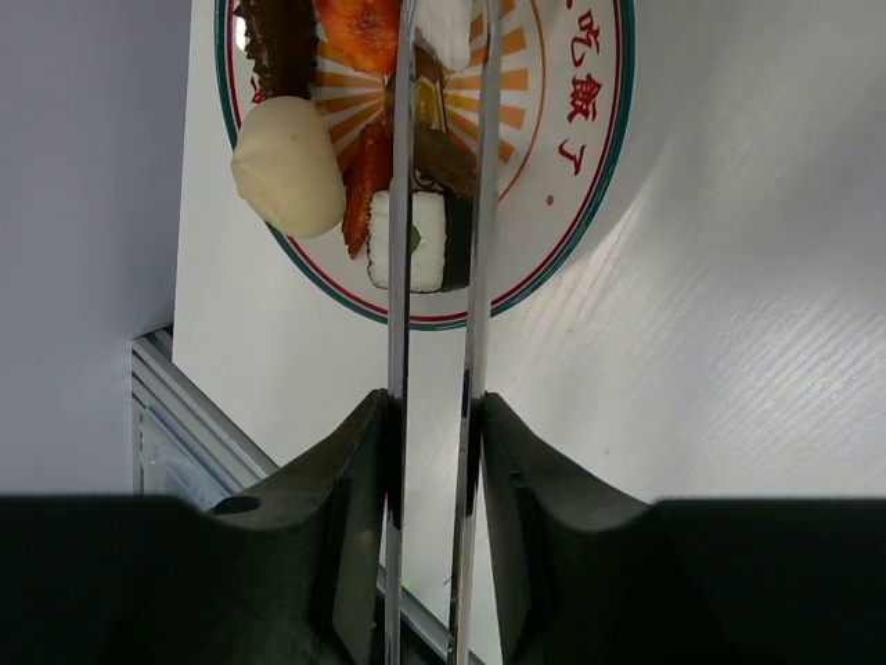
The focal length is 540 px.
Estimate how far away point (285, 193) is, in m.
0.22
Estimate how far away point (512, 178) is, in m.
0.21
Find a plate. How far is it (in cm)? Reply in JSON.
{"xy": [568, 49], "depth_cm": 18.0}
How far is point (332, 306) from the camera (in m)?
0.31
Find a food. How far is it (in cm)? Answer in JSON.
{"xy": [284, 166], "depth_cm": 21.2}
